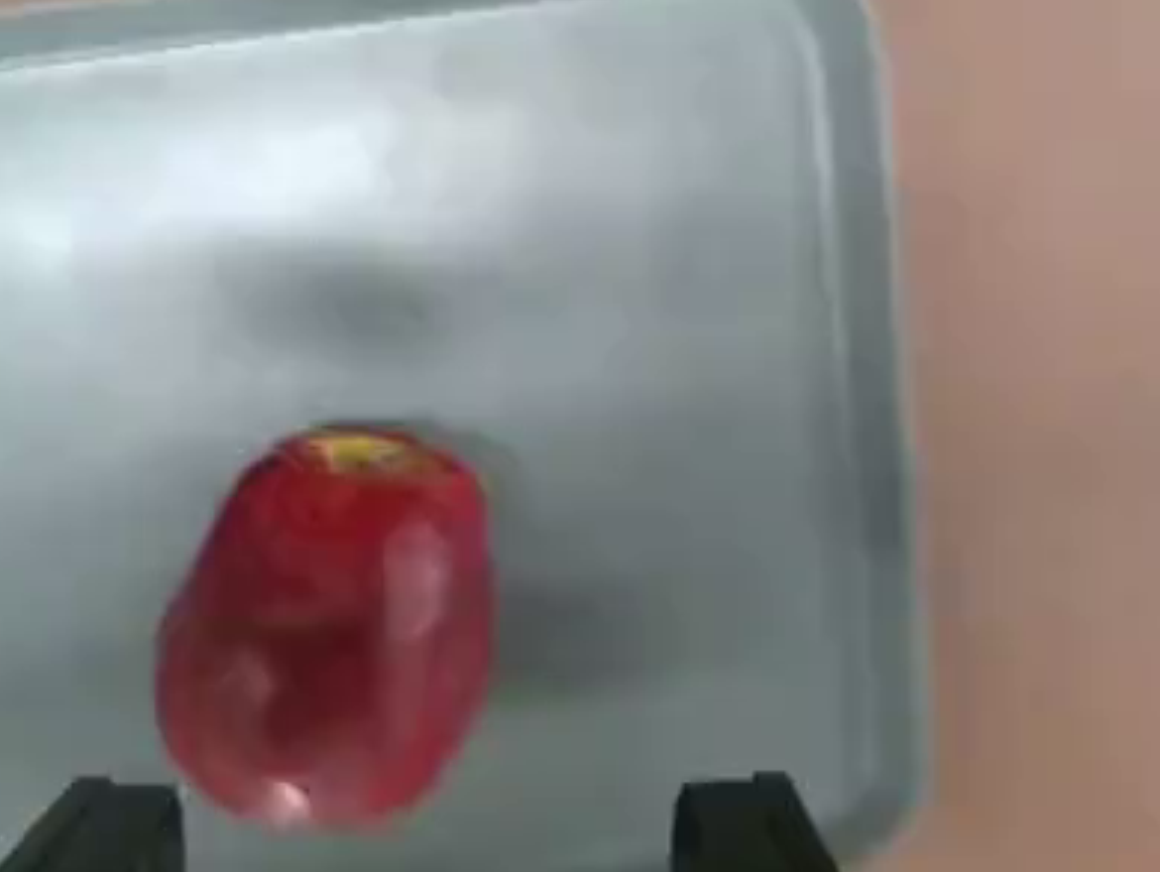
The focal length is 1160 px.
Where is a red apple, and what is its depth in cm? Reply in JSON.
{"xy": [331, 623], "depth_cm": 23.8}
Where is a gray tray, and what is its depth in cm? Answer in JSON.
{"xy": [795, 308], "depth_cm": 29.8}
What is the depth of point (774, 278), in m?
0.29
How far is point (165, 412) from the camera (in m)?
0.28
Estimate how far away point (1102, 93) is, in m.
0.30
